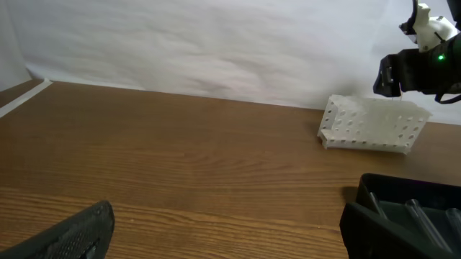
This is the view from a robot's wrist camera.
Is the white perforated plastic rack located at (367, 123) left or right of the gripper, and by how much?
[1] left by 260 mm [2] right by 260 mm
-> 2
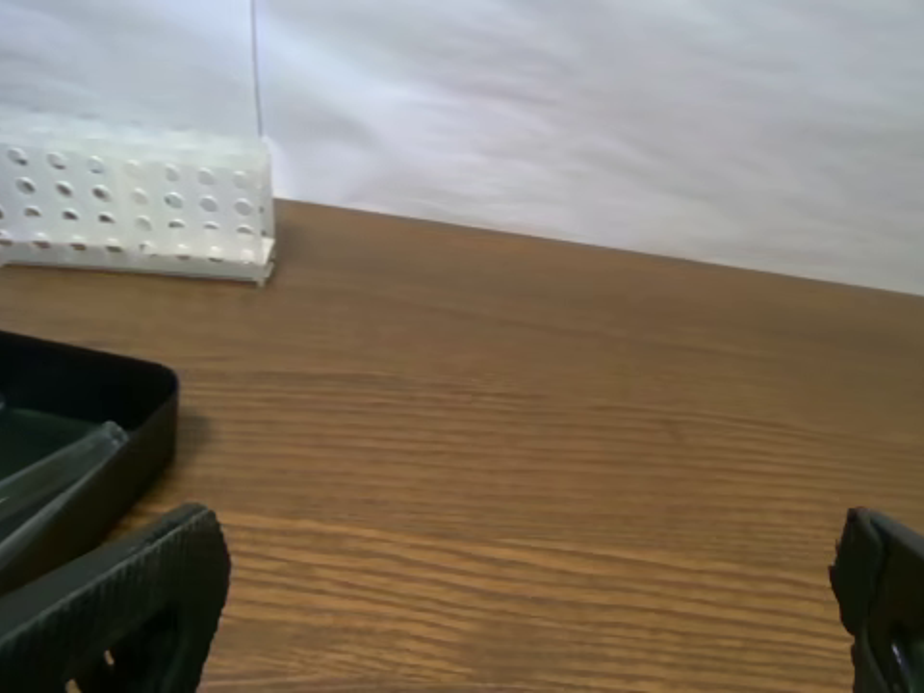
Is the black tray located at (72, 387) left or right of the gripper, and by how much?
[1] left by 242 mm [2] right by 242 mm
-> 1
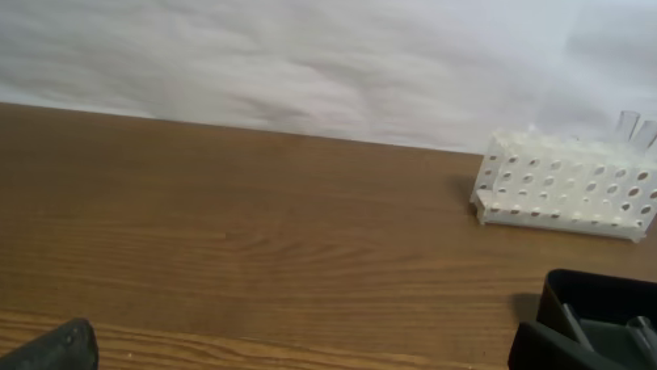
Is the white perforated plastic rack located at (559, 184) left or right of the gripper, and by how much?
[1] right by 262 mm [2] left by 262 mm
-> 1
